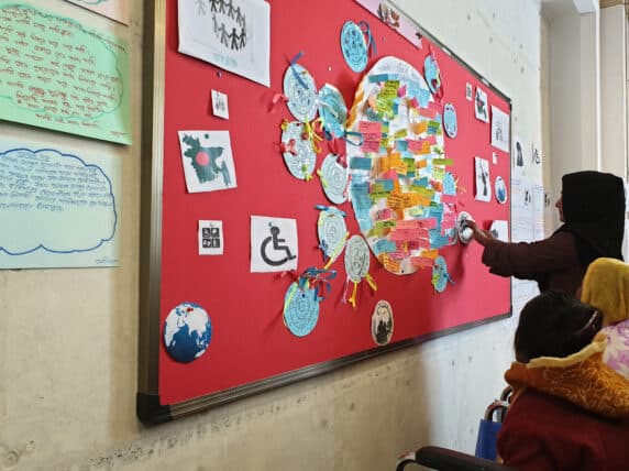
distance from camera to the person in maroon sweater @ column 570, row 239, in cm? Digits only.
340.2

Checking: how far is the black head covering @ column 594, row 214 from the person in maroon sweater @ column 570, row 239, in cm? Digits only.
15.2

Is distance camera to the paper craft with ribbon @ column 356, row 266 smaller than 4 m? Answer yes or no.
Yes.

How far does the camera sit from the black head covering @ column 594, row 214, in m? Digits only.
3.407

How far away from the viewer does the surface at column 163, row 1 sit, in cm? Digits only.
216.9

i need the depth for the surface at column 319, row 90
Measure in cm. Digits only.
262.1

